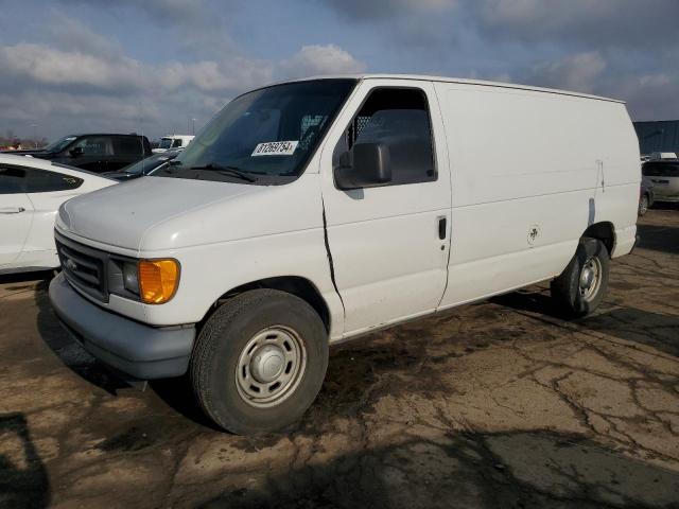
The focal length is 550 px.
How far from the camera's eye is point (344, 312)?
11.4 ft

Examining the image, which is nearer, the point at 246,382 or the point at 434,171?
the point at 246,382

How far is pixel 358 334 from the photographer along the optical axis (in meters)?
3.67

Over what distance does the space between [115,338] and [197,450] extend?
2.65 feet

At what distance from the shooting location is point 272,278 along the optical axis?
3.20 metres

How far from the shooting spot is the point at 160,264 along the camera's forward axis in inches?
108

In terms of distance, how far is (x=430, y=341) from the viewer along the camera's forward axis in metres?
4.87

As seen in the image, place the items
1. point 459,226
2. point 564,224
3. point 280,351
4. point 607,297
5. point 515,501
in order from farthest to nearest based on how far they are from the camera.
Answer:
point 607,297
point 564,224
point 459,226
point 280,351
point 515,501

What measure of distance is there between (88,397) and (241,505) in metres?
1.71

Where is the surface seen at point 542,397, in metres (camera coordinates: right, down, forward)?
(1.42, 1.00, 3.83)

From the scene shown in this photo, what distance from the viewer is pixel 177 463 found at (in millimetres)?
3006

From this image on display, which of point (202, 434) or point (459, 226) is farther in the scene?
point (459, 226)

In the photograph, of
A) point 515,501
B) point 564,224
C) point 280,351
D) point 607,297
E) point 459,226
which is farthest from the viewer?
point 607,297

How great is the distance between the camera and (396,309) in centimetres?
377

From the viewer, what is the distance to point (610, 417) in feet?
11.7

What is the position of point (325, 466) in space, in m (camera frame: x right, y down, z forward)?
(-0.08, 1.15, 2.98)

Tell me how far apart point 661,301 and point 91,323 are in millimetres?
5950

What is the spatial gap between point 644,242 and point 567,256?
22.3 ft

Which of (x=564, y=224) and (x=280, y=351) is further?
(x=564, y=224)

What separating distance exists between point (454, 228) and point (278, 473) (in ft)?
6.70

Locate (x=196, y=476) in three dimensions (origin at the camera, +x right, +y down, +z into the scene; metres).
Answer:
(-0.75, 1.17, 2.88)

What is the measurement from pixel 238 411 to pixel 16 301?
4.18 meters

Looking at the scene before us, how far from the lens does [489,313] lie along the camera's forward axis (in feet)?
18.8
